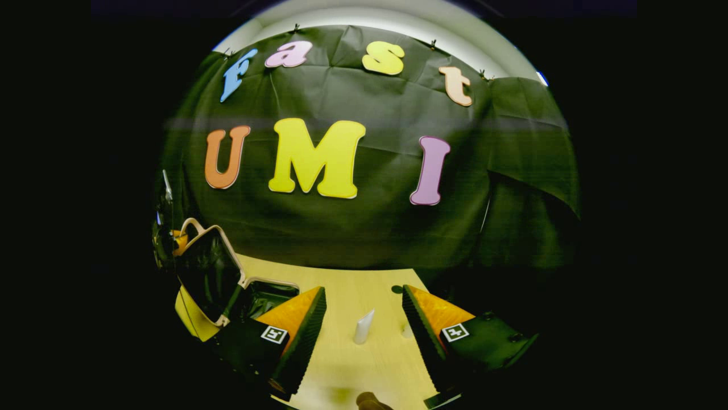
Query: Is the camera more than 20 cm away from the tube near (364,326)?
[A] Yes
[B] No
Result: A
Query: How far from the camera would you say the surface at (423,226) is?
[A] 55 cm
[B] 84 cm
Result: B
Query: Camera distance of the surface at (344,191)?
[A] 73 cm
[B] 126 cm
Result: A
